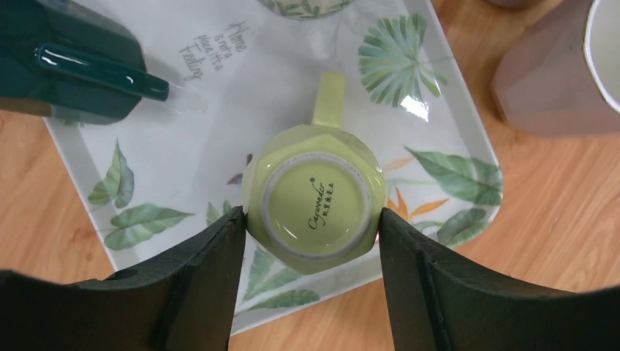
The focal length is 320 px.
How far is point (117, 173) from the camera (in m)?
0.27
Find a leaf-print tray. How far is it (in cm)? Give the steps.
Position in the image: (156, 164)
Opposite edges: (54, 137), (475, 109)
Span in the image = √((475 − 54)² + (137 − 109)²) = 422 px
Physical span ≈ 33.0 cm
Depth = focal length × physical span / span in the image = 320 × 33.0 / 422 = 25.0 cm
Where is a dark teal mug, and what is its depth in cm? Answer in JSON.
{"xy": [72, 58], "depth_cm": 18.1}
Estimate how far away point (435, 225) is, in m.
0.25
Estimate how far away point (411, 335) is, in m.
0.10
